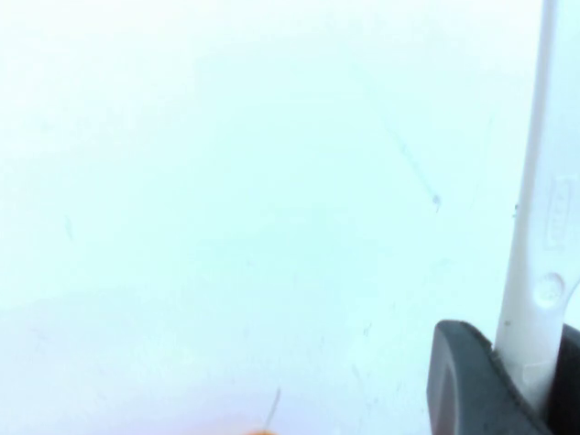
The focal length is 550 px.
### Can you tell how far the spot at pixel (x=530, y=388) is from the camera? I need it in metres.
0.107 metres

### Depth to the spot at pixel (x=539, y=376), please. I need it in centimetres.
10.6 centimetres

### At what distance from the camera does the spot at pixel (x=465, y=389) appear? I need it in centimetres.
8.5 centimetres

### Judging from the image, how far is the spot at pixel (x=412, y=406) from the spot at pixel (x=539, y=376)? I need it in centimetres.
27.4 centimetres

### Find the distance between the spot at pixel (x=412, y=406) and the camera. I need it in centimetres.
36.2 centimetres

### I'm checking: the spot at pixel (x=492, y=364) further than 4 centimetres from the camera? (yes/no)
yes

